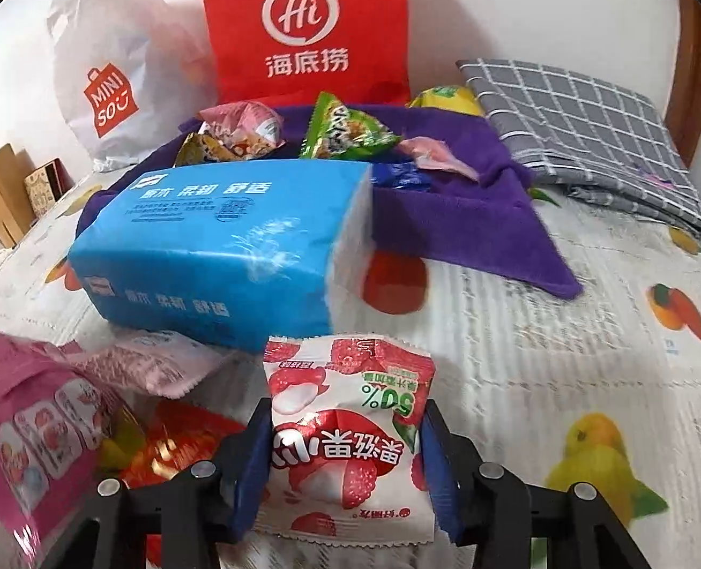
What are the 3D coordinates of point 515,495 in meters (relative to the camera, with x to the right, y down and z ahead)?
(0.041, 0.050, 0.060)

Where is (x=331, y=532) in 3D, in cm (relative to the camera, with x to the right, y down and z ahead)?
(-0.6, 8.1, 8.6)

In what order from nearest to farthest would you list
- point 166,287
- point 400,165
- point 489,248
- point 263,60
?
point 166,287 < point 489,248 < point 400,165 < point 263,60

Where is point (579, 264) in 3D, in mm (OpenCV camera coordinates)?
(156, -18, 188)

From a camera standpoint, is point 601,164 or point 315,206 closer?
point 315,206

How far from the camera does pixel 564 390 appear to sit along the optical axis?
0.126 metres

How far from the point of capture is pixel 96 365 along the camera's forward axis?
0.107 metres

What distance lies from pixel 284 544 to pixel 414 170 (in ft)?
0.774

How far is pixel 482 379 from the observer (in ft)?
0.442

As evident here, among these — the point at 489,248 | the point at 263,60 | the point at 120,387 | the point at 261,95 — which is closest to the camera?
the point at 120,387

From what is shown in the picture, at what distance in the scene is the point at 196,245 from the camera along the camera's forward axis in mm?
118

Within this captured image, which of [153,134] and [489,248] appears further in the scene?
[153,134]

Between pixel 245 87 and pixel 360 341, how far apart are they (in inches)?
14.54

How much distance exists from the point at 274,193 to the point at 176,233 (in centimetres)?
4.5

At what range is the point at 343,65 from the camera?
308 mm

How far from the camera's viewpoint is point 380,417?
0.316 feet

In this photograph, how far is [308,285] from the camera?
0.110 metres

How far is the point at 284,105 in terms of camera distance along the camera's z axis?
0.349 m

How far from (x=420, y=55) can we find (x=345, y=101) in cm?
16.0

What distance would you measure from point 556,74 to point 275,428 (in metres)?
0.496

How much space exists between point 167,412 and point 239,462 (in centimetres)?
5.6

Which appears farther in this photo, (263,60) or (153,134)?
(153,134)

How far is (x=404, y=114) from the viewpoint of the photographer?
0.321 m
